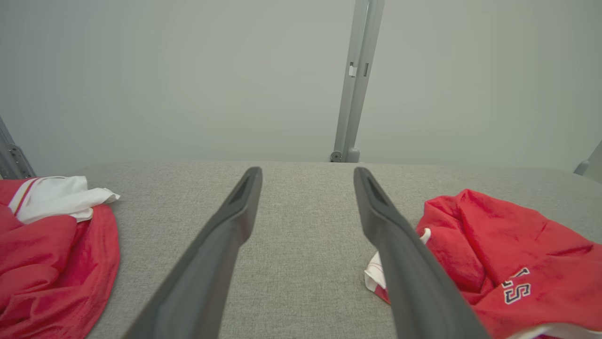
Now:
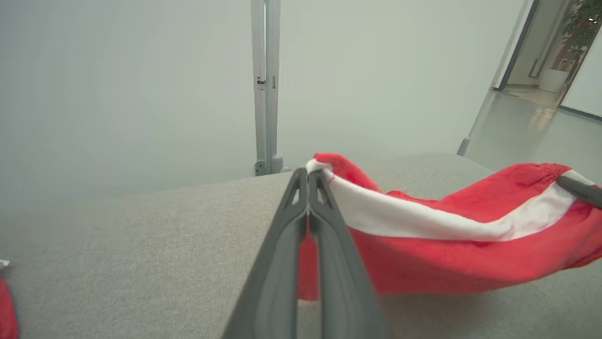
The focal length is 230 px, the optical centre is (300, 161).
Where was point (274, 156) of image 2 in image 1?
[352, 149]
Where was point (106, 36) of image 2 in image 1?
[218, 12]
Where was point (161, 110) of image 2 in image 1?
[253, 88]
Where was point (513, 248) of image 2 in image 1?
out of view
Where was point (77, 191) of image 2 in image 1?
[171, 154]
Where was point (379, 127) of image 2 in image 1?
[477, 133]
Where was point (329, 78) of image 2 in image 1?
[428, 70]
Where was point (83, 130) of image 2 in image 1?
[186, 99]
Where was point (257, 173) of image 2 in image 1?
[330, 164]
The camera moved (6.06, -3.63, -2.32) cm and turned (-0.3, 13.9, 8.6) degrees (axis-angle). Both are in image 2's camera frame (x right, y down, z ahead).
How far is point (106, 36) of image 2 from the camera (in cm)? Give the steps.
In image 1: (218, 12)
Lens distortion: too large to triangulate
Depth by eye ≈ 47.6 cm
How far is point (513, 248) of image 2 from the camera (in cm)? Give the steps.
In image 1: out of view, so can't triangulate
Depth by eye ≈ 16.9 cm
